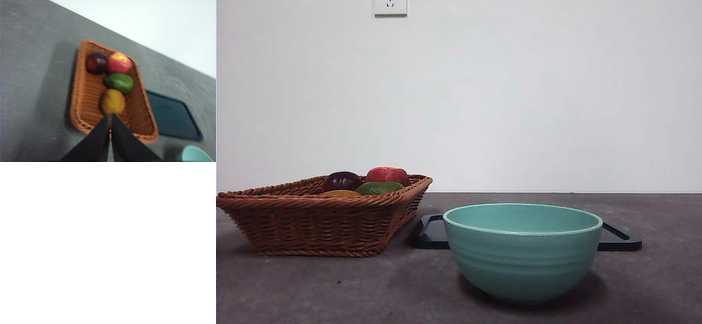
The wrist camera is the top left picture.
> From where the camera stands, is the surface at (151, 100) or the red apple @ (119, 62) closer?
The red apple @ (119, 62).
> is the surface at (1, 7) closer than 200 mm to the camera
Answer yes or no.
No.
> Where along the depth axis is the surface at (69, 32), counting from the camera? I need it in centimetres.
Roughly 55.2 cm.
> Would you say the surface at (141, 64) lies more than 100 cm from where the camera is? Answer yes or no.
No.
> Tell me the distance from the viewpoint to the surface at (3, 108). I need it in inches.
Roughly 10.8 in.
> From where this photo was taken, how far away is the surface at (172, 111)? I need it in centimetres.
Roughly 52.4 cm.
